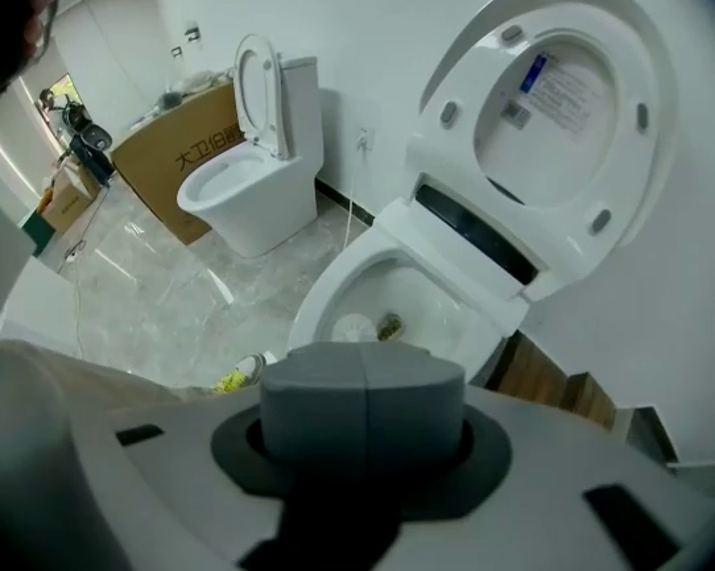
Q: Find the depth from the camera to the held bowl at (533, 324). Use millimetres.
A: I can't see the held bowl here.
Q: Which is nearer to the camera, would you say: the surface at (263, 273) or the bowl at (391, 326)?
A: Comparing how far the surface at (263, 273) and the bowl at (391, 326) are from the camera, the nearer is the bowl at (391, 326).
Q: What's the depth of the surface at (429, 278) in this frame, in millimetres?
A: The surface at (429, 278) appears at a camera distance of 507 mm.
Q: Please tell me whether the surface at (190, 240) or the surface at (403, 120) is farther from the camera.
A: Of the two, the surface at (190, 240) and the surface at (403, 120), the farther is the surface at (190, 240).
